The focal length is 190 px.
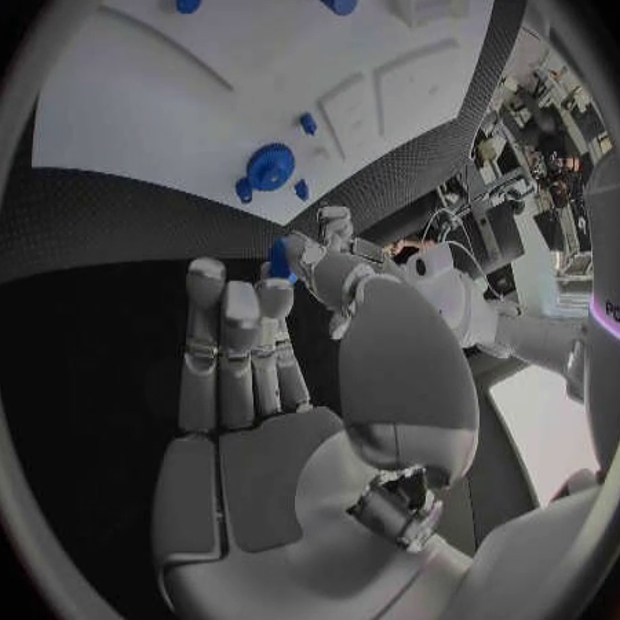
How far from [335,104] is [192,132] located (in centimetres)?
14.2

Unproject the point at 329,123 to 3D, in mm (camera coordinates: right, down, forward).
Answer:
(22, -170, 171)

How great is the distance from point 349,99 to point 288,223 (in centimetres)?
25.7

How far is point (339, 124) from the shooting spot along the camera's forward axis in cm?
17.5

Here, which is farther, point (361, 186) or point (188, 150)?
point (361, 186)

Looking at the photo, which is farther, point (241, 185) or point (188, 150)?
point (241, 185)

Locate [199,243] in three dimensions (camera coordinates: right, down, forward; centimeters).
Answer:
(-19.3, -9.2, 28.3)

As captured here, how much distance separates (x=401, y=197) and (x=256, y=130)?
50.8cm

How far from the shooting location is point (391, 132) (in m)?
0.218

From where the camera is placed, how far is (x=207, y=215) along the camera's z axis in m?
0.236

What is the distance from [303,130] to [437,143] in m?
0.307

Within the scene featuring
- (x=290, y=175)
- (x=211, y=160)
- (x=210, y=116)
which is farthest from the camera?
(x=290, y=175)

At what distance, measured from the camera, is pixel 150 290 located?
25.3 cm

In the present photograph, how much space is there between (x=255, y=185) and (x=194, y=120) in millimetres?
102

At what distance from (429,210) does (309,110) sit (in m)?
1.357

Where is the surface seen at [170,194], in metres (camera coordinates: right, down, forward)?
(-0.164, -0.106, 0.165)

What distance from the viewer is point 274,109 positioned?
13.7 cm

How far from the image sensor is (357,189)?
1.194 ft

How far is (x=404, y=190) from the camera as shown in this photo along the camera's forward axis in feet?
1.499

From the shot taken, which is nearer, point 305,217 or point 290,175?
point 290,175

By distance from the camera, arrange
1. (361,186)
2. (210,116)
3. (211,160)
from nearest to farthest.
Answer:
(210,116) → (211,160) → (361,186)

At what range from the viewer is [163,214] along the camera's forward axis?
182mm

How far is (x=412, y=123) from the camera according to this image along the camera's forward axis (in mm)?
205
